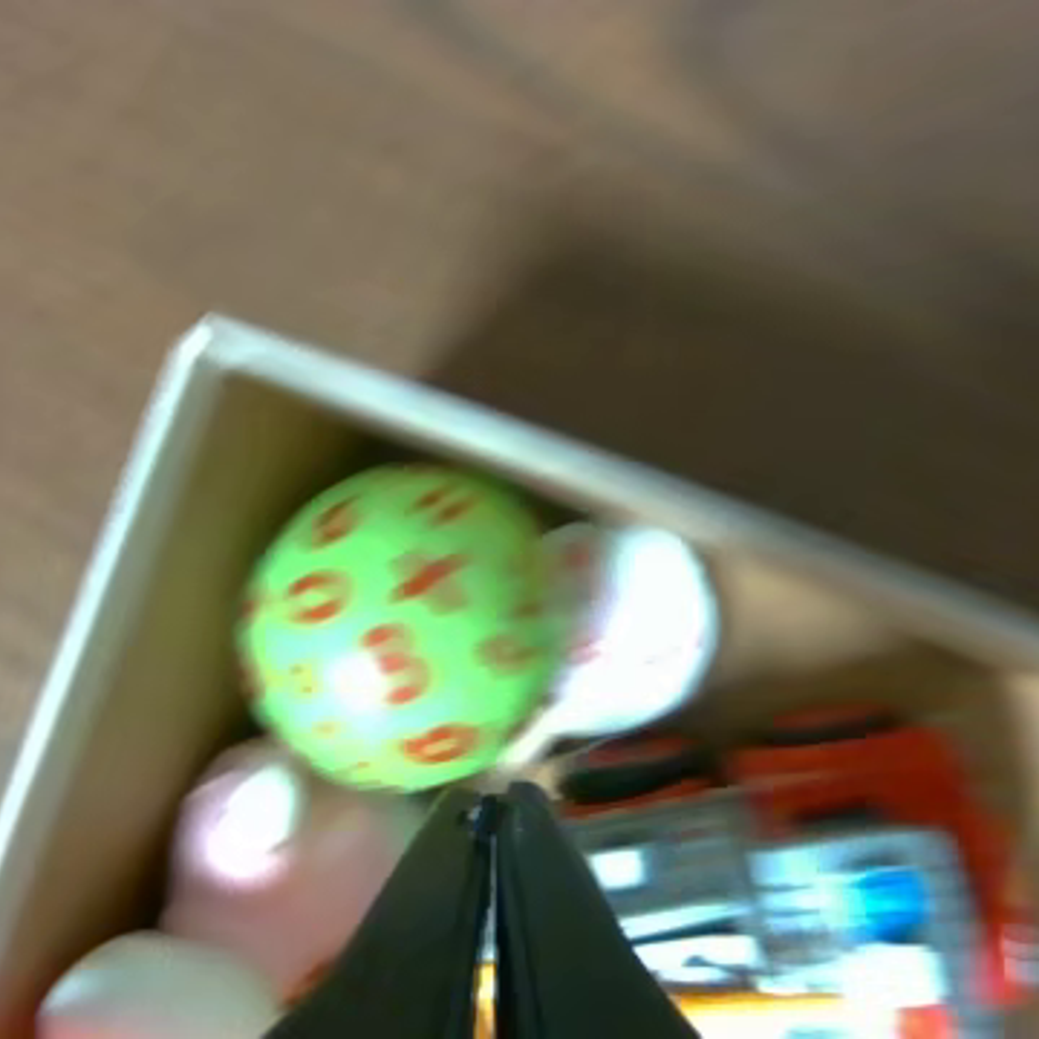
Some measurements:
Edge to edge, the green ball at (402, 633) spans 5.8 cm.
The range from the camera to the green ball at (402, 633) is 16.4 cm.
